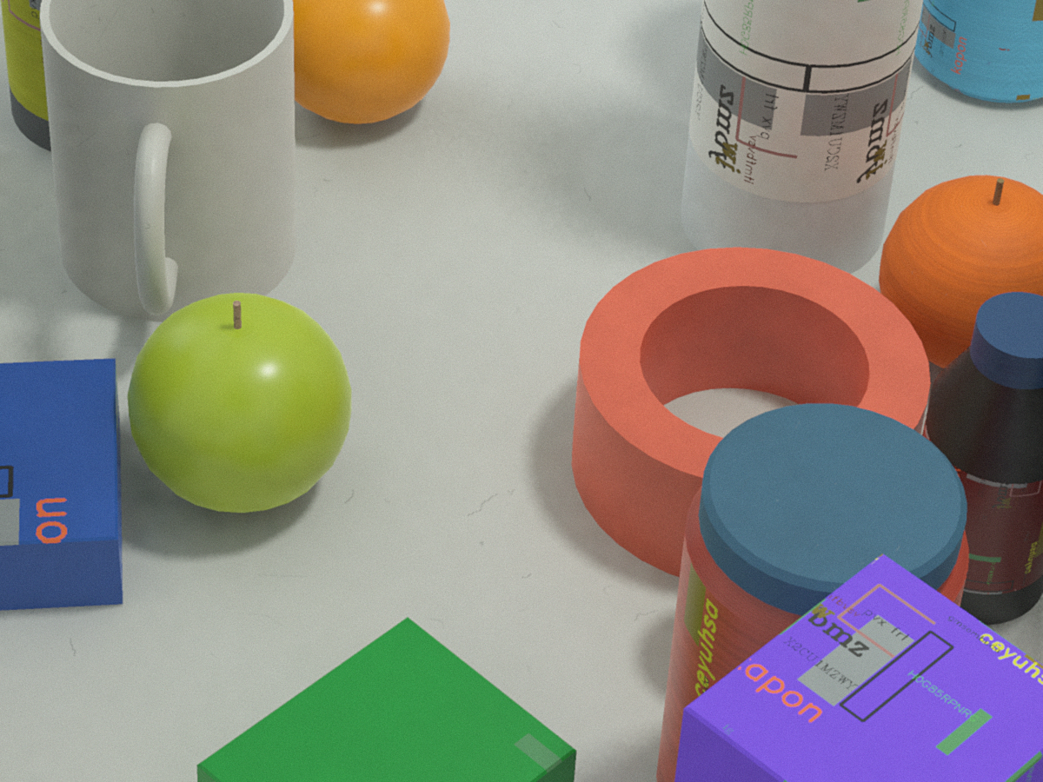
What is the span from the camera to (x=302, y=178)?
110.1 centimetres

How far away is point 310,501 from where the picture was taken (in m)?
0.979

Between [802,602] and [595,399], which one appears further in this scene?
[595,399]

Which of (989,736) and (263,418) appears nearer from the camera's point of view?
(989,736)

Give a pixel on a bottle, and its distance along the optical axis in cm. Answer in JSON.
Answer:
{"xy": [997, 453], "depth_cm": 90.0}

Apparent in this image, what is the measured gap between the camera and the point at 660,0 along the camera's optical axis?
119.2 cm

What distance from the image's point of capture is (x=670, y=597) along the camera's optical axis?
95.5cm

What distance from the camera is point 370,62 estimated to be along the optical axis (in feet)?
3.555

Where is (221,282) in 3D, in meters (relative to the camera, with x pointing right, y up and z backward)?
(-0.106, 0.038, -1.033)

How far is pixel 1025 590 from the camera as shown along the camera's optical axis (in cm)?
94.6

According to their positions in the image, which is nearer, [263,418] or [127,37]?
[263,418]

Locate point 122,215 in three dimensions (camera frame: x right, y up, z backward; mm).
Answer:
(-137, 60, -1009)

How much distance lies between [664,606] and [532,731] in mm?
93

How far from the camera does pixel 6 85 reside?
3.720 feet

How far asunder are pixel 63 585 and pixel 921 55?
424 millimetres

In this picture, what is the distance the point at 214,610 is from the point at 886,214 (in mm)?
302

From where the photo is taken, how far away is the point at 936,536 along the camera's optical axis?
0.795 m

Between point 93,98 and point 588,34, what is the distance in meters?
0.263
